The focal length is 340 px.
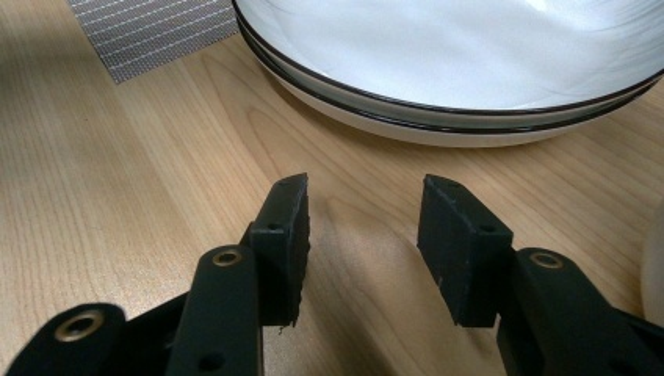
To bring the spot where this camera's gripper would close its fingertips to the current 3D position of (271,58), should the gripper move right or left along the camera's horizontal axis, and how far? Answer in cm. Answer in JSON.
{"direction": "left", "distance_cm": 2.9}

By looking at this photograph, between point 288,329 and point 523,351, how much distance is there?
0.063 meters

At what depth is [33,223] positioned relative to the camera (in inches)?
4.87

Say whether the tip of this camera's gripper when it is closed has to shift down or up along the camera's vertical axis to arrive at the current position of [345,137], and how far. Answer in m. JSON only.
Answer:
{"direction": "up", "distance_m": 0.027}

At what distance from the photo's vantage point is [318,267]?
0.111 metres

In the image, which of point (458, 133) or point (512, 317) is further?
point (458, 133)

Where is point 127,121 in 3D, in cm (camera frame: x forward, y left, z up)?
(15.1, 9.1, 2.9)

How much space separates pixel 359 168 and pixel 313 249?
0.038m

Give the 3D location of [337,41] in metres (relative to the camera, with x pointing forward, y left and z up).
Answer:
(0.160, -0.003, 0.069)

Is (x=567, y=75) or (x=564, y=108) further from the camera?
(x=567, y=75)

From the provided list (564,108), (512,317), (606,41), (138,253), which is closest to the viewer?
(512,317)

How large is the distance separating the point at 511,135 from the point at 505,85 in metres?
0.051

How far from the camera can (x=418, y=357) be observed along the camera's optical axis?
0.314 feet

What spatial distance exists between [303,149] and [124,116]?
84 millimetres

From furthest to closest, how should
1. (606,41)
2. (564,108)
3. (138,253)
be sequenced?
(606,41) → (138,253) → (564,108)

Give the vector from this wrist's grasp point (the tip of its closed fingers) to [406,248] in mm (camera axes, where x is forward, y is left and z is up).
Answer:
(1, -16, -14)

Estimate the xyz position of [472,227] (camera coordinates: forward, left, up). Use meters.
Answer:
(0.069, -0.029, -0.008)

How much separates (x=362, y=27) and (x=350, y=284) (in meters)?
0.125

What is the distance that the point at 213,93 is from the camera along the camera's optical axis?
159mm

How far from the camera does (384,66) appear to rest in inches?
6.02

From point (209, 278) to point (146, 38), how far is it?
175 mm

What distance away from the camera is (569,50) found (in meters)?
0.145

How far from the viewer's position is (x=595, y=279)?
0.106m

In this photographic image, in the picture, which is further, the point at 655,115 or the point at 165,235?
the point at 655,115

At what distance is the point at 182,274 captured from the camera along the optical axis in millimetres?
111

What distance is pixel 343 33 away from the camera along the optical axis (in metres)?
0.164

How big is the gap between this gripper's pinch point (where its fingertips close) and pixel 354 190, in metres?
0.016
